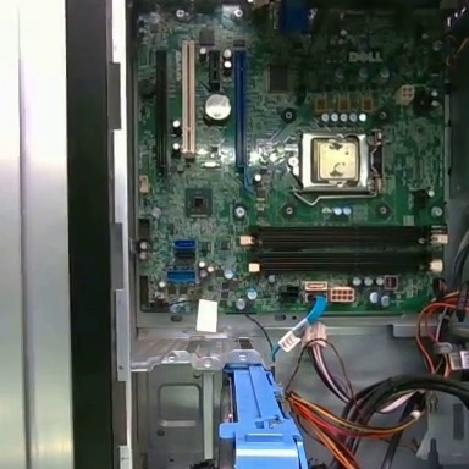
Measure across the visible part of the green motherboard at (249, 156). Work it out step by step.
Physical size ≈ 24.5 cm
Edge pixels: (138, 156), (443, 156)
Size in the image = 443 - 138 = 305 px
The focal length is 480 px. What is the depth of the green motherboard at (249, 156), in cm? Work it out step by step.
Depth = focal length * physical size / size in the image = 480 * 24.5 / 305 = 38.6 cm
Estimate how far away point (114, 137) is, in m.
0.230
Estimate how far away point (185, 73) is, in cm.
37.3
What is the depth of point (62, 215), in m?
0.398
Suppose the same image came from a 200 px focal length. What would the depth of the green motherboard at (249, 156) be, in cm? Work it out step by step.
Depth = focal length * physical size / size in the image = 200 * 24.5 / 305 = 16.1 cm
